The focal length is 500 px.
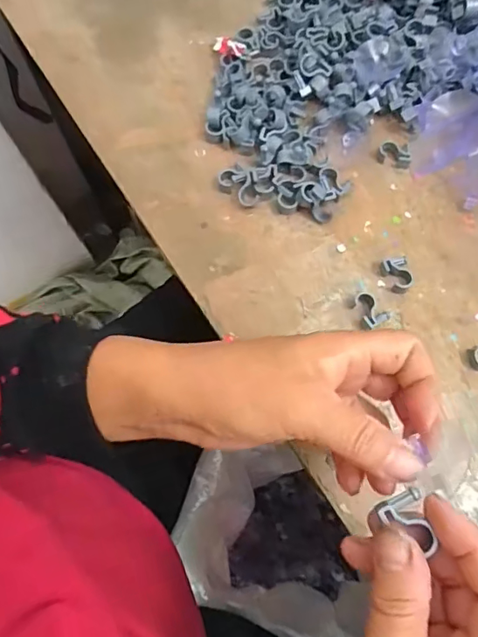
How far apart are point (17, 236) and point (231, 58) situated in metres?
0.58

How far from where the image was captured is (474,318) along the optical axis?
33.6 centimetres

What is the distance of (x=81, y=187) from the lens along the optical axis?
1.05 metres

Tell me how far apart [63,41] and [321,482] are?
0.41m

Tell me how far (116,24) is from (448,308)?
0.36m

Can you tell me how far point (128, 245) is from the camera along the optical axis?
1009 millimetres

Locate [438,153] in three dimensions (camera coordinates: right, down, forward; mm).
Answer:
(150, -124, 376)

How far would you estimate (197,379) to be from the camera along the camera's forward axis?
0.22 meters

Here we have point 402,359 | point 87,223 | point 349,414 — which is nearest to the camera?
point 349,414

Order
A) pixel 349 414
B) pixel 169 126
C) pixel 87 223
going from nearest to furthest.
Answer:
pixel 349 414
pixel 169 126
pixel 87 223

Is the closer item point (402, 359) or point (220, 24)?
point (402, 359)

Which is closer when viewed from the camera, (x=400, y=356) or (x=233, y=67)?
(x=400, y=356)

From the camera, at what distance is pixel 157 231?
36.6 cm

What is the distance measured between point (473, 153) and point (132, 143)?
258mm

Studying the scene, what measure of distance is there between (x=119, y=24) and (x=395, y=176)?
0.892 ft

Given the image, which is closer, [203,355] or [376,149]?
[203,355]

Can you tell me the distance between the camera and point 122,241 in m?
1.02

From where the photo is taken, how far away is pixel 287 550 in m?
0.78

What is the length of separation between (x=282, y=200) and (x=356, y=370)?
6.76 inches

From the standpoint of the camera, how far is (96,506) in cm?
35.1

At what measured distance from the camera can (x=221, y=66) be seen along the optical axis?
1.352 ft

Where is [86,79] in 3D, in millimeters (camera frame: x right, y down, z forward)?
(-124, -195, 421)

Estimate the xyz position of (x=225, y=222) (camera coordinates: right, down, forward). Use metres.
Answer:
(-0.009, -0.069, 0.366)
